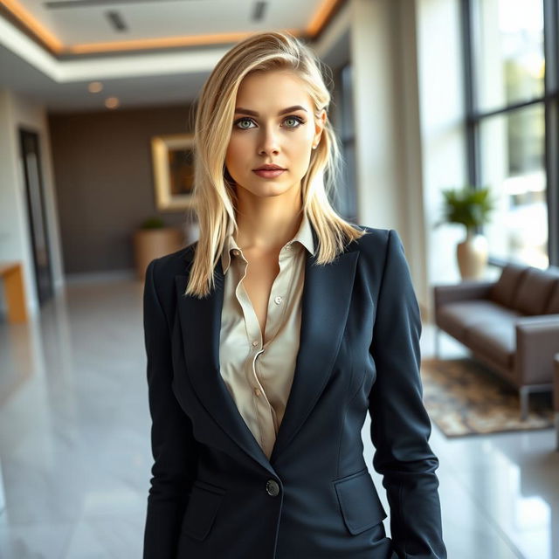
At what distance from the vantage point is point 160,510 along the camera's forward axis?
1.31 metres

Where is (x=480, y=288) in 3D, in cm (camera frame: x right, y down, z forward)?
(189, 9, 657)

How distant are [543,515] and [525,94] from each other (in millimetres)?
4479

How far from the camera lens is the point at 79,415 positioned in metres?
5.20

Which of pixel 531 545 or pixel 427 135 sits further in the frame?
pixel 427 135

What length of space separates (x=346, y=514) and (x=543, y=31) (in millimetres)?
5757

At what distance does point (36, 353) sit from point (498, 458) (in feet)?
17.3

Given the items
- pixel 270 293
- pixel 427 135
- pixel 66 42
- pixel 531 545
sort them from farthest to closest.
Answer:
pixel 66 42
pixel 427 135
pixel 531 545
pixel 270 293

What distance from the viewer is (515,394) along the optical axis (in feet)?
16.8

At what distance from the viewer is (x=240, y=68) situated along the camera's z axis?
1.22m

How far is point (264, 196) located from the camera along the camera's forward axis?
1.30 m

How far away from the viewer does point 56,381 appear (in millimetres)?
6262

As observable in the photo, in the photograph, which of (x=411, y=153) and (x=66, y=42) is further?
(x=66, y=42)

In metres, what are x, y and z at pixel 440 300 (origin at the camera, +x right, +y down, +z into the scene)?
(1.50, 0.19, 6.54)

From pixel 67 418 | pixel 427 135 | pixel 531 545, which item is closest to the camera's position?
pixel 531 545

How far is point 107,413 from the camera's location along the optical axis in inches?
204

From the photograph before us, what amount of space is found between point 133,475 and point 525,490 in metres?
2.12

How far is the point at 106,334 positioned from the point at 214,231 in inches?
288

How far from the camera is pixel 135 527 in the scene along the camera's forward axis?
3350 mm

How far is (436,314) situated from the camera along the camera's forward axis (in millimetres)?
6484

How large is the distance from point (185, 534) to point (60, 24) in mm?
8615

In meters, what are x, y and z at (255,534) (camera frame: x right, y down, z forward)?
(-0.04, 0.44, 1.20)

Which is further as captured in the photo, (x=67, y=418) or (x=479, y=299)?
(x=479, y=299)
